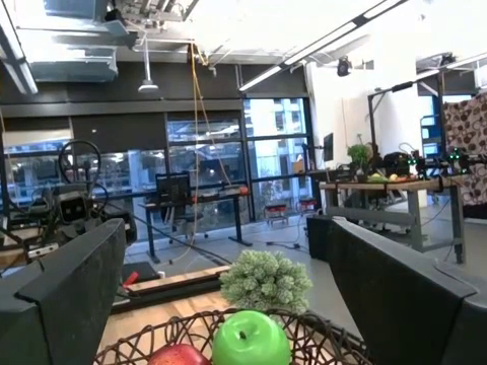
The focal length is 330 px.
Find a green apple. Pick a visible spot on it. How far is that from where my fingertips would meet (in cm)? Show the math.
Where the fingertips would meet: at (233, 235), depth ≈ 10.9 cm
Green apple: at (250, 341), depth ≈ 32.4 cm
Ahead = object depth - fingertip depth = 32.4 - 10.9 = 21.5 cm
Right of the fingertips ≈ 3.8 cm
Down from the fingertips ≈ 14.2 cm
Straight-line distance = √(ahead² + right² + down²) = √(21.5² + 3.8² + 14.2²) = 26.0 cm
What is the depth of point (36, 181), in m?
3.30
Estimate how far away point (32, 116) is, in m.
3.31
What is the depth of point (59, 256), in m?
0.08
